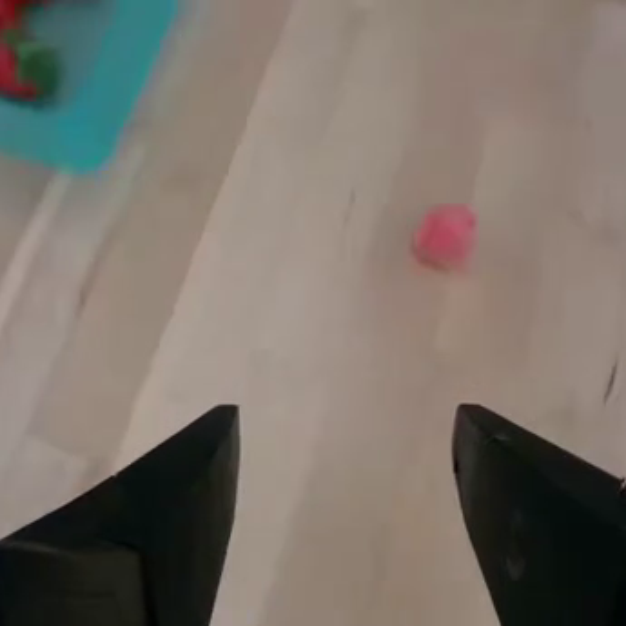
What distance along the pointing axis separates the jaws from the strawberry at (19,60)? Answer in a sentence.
Along the gripper's pointing direction, the strawberry at (19,60) lies ahead of the fingertips by 257 mm.

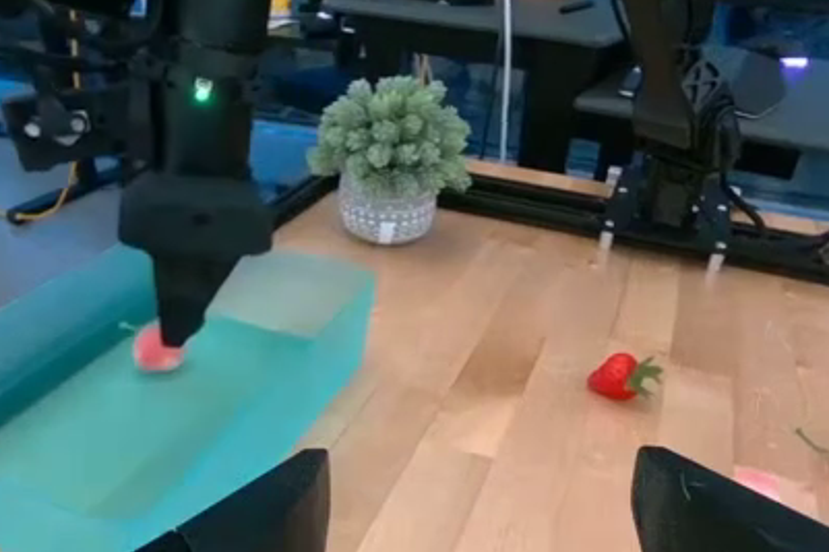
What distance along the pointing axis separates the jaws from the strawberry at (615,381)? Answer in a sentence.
Along the gripper's pointing direction, the strawberry at (615,381) lies ahead of the fingertips by 335 mm.

